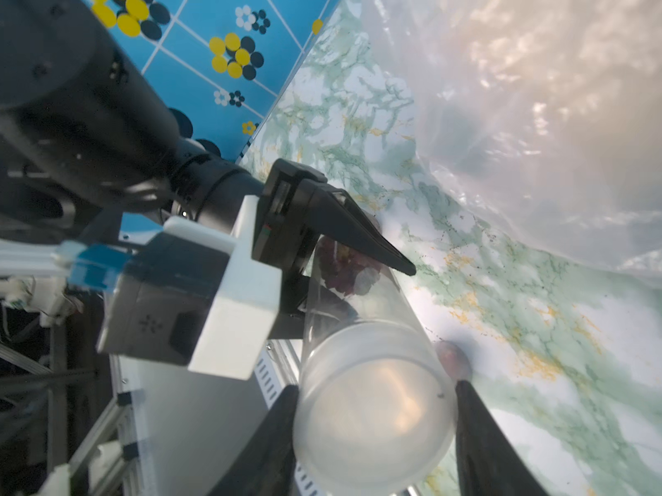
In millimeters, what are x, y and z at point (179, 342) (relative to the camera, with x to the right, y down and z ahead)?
(-46, 27, 92)

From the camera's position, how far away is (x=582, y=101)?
0.207 ft

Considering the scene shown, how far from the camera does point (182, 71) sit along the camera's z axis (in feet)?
1.77

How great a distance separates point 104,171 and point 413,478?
7.16 inches

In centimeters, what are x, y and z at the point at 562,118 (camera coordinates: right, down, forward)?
(6.4, -3.3, 6.9)

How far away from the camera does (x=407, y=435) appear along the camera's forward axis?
75mm

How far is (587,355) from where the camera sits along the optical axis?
22.0 centimetres

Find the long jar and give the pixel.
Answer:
(363, 327)

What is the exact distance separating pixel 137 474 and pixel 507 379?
0.70 m

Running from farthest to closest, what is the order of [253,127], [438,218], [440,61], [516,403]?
[253,127], [438,218], [516,403], [440,61]

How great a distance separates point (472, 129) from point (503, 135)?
12 mm

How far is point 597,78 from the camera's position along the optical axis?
0.06 m

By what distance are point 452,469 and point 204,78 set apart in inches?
27.25

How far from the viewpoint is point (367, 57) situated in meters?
0.43

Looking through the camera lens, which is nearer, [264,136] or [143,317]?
[143,317]

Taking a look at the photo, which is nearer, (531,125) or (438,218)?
(531,125)

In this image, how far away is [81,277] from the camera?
97 millimetres

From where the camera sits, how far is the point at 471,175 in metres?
0.10
